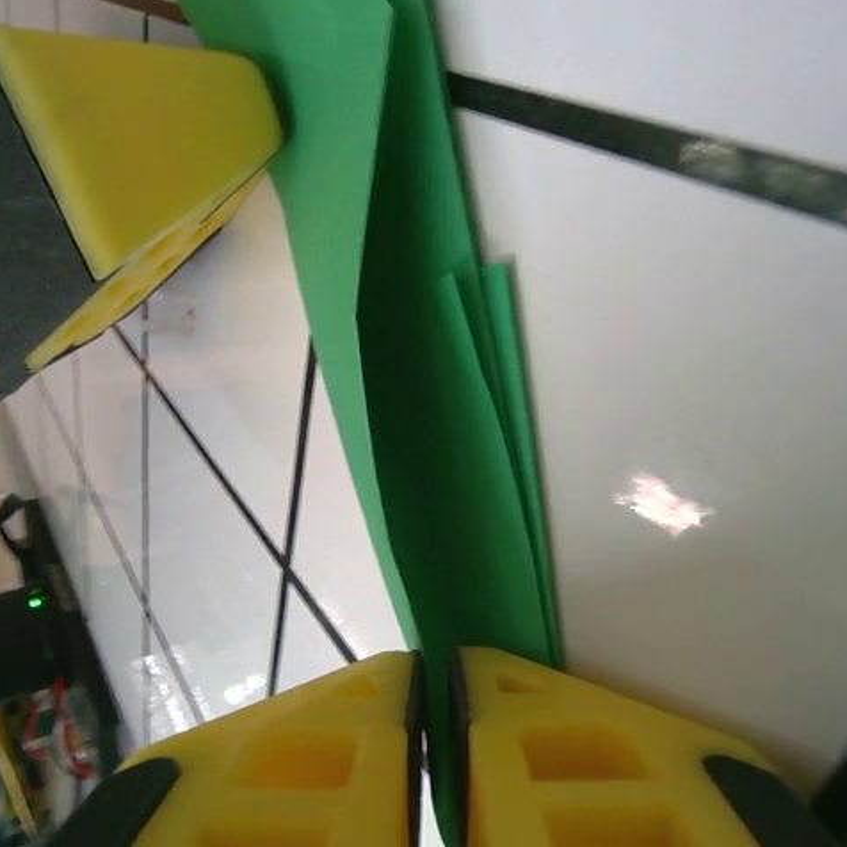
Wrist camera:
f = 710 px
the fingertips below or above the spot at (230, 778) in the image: above
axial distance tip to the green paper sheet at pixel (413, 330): 2.5 centimetres
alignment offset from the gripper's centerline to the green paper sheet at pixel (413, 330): left by 0.3 centimetres and up by 4.1 centimetres
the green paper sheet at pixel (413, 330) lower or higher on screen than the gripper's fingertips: higher
